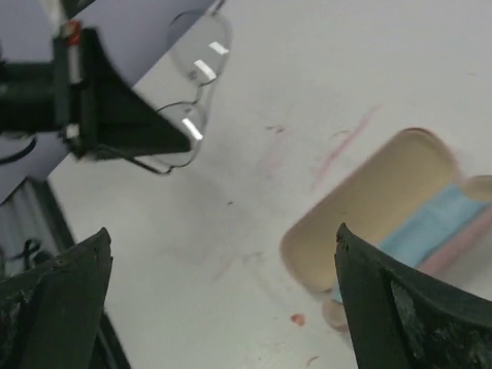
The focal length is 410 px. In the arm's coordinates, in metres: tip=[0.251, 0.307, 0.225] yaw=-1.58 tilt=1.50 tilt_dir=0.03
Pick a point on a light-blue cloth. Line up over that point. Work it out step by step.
Light-blue cloth: pixel (450, 210)
Where the gripper would land: (365, 356)
Error right in the image ≈ 0.086 m
Error up in the image ≈ 0.093 m
Image right, in the arm's axes = (cos(yaw), sin(yaw)) = (cos(-1.58), sin(-1.58)) = (-0.009, -1.000)
Image up, in the arm's axes = (-sin(yaw), cos(yaw)) = (1.000, -0.009)
Move = error right × image right + error up × image up = 0.086 × (-0.009, -1.000) + 0.093 × (1.000, -0.009) = (0.092, -0.087) m
Target = tip + move = (0.251, 0.307) + (0.092, -0.087) = (0.343, 0.220) m
Distance to move = √(0.092² + (-0.087)²) = 0.127 m
Lined up already (within 0.02 m)? 0.127 ≥ 0.02, so no
